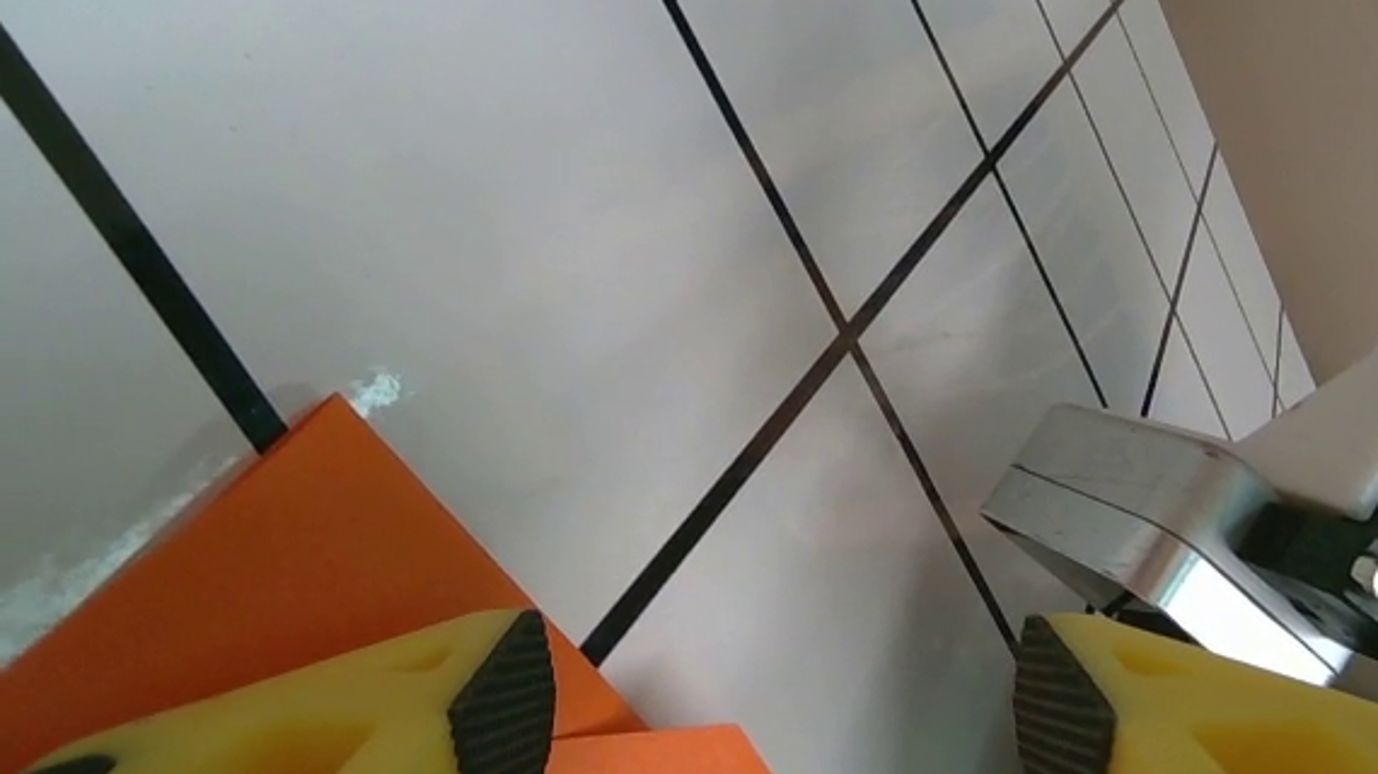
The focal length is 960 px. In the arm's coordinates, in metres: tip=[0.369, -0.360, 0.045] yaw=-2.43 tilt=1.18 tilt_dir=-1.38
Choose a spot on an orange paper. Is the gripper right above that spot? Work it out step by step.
Orange paper: at (325, 555)
Going straight down, the gripper lands at: (568, 679)
Gap right in the picture ~ -0.033 m
Gap up in the picture ~ 0.008 m
Picture right, in the arm's axes = (cos(yaw), sin(yaw)) = (cos(-2.43), sin(-2.43)) = (-0.757, -0.653)
Picture up, in the arm's axes = (-sin(yaw), cos(yaw)) = (0.653, -0.757)
Move = gap right * picture right + gap up * picture up = -0.033 * (-0.757, -0.653) + 0.008 * (0.653, -0.757) = (0.030, 0.015) m
Goal = tip + move = (0.369, -0.360) + (0.030, 0.015) = (0.399, -0.345) m
Length of the move = sqrt(0.030**2 + 0.015**2) = 0.034 m
Lined up (within 0.02 m)? 0.034 >= 0.02, so no
